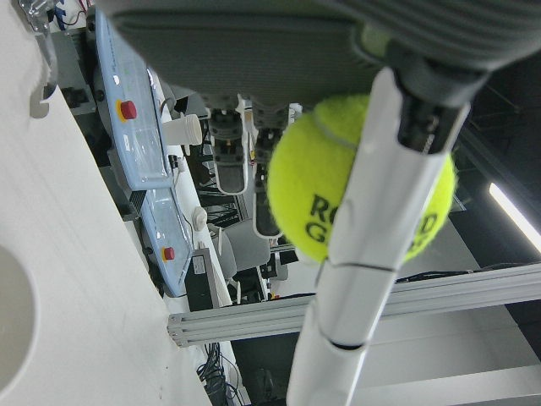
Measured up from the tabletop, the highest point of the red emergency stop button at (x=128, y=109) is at 0.038 m.
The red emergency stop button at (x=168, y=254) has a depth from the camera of 0.877 m.
